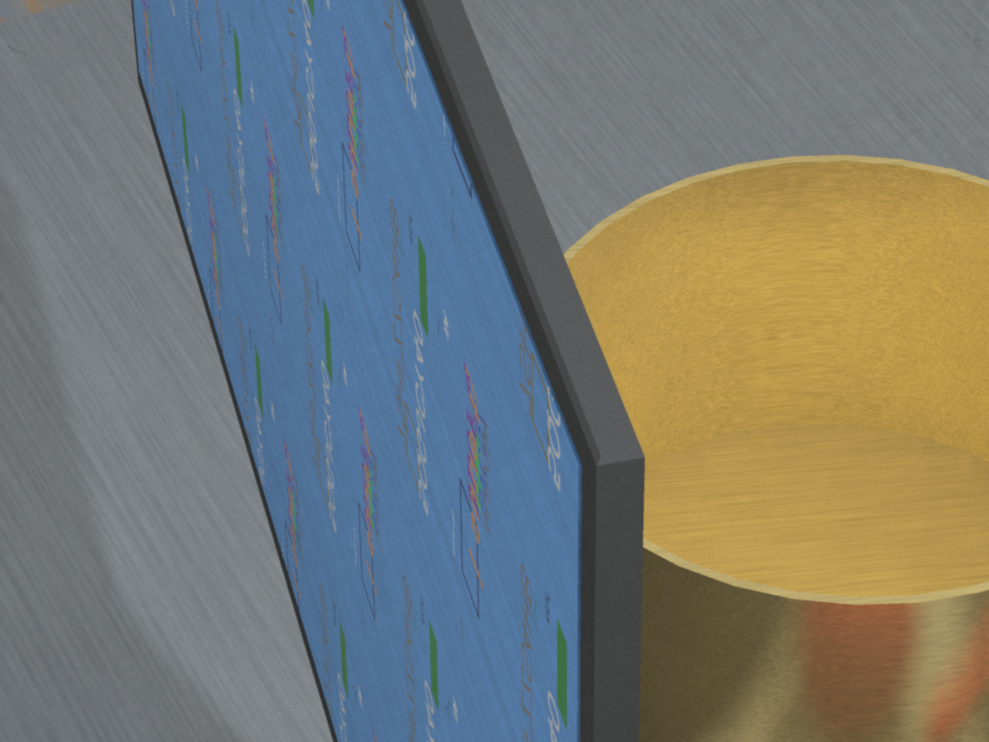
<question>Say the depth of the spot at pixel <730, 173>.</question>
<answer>126 cm.</answer>
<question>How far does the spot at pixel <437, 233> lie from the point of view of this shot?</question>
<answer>74 cm.</answer>
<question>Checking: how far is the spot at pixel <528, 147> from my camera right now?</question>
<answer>146 cm.</answer>
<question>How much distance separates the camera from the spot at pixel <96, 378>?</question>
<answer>137 cm.</answer>
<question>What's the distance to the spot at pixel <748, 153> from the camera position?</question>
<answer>146 cm.</answer>
